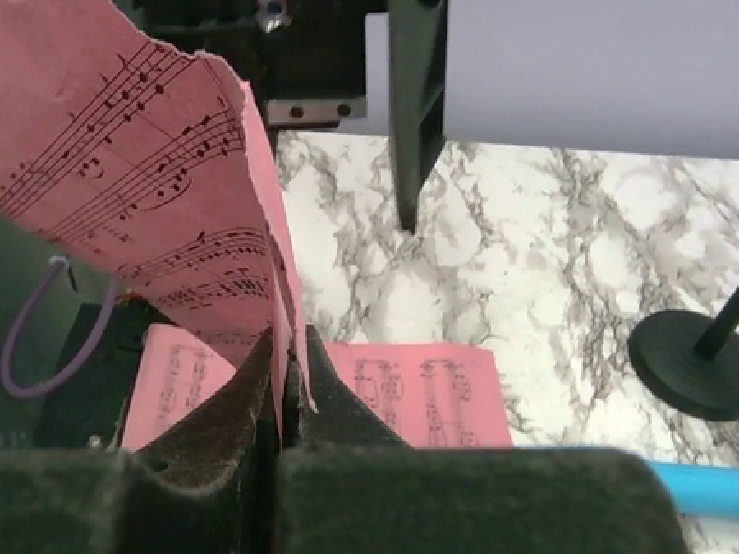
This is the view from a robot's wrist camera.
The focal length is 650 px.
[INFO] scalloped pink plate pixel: can't see any scalloped pink plate
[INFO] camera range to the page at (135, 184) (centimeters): 14
